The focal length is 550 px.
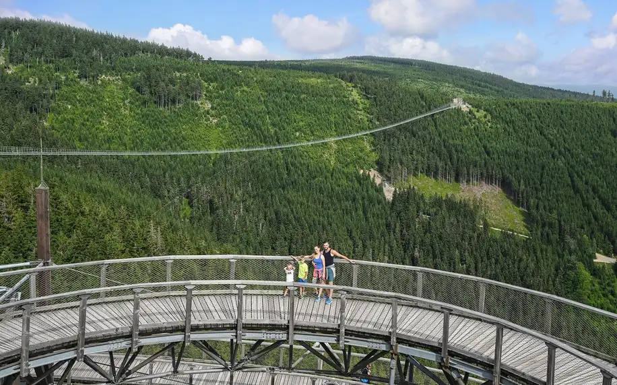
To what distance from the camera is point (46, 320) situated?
12.4m

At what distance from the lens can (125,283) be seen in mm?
20281

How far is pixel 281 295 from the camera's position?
14.9 m

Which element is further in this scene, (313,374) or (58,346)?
(313,374)

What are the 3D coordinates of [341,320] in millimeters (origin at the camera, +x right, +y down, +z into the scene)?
(760, 2985, 12711)

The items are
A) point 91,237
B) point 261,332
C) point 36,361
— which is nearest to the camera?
point 36,361

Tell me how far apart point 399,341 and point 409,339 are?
0.42 meters

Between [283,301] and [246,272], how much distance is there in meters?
8.34

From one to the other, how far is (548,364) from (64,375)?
9.90 meters

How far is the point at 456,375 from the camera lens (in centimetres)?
1235

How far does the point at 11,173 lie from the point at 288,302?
63.2 meters

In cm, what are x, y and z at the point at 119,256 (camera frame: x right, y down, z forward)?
(-1949, 664, 5638)

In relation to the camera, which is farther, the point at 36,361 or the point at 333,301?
the point at 333,301

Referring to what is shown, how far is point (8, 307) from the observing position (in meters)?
10.3

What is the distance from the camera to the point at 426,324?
13453 mm

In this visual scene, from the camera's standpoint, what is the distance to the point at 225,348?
34.9m

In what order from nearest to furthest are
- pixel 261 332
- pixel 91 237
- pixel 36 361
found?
1. pixel 36 361
2. pixel 261 332
3. pixel 91 237

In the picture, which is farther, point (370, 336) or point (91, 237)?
point (91, 237)

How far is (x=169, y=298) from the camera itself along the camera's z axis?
566 inches

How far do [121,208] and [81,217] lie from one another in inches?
378

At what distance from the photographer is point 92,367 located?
1206cm

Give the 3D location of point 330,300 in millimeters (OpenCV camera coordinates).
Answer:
(570, 2816, 14234)

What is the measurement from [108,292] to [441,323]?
10572 mm
